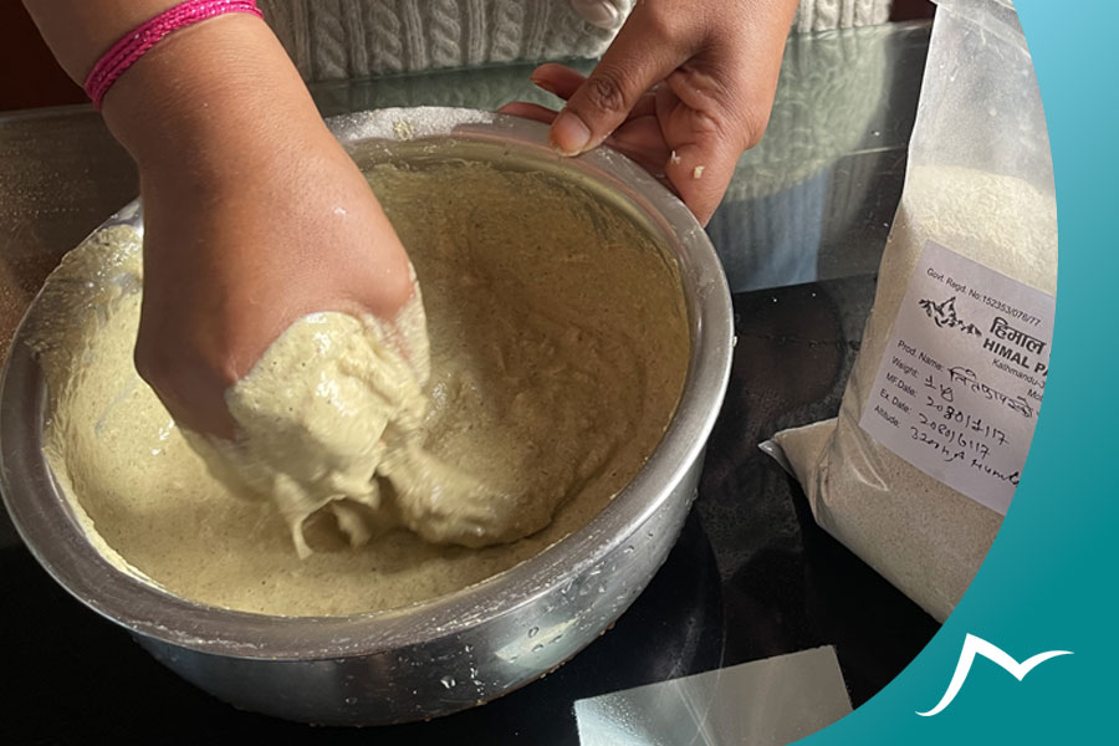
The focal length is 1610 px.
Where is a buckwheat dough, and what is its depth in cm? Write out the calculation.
Location: (489, 410)
Endpoints: (66, 490), (683, 321)
Span in pixels = √((683 - 66)² + (490 - 321)²) = 640 px
Actual span ≈ 24.8 cm
Distance = focal length × actual span / span in pixels = 1610 × 24.8 / 640 = 62.4 cm
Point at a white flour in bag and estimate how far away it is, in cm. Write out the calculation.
Location: (872, 471)
Endpoints: (875, 568), (976, 173)
Span in pixels = √((976 - 875)² + (568 - 173)²) = 408 px
Actual span ≈ 14.9 cm
Distance = focal length × actual span / span in pixels = 1610 × 14.9 / 408 = 58.8 cm
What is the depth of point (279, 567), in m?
0.60
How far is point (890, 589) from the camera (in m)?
0.61
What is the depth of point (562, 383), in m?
0.66
